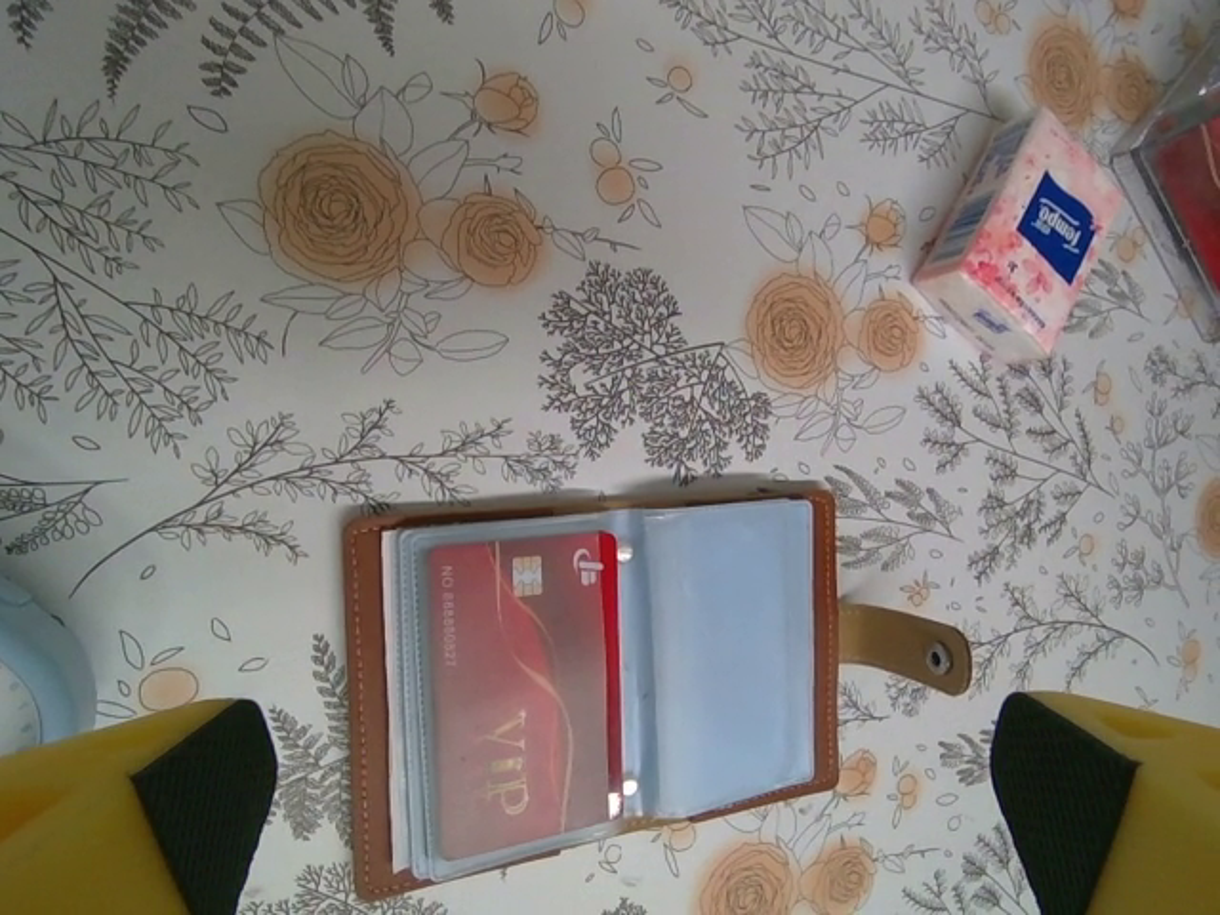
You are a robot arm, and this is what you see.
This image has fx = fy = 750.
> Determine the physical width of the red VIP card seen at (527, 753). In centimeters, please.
5.2 centimeters
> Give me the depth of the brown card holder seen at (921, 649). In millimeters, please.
235 millimeters
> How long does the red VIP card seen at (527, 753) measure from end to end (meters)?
0.085 meters
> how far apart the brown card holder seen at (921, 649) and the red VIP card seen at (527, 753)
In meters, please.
0.127 meters
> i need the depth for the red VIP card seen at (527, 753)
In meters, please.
0.206 meters
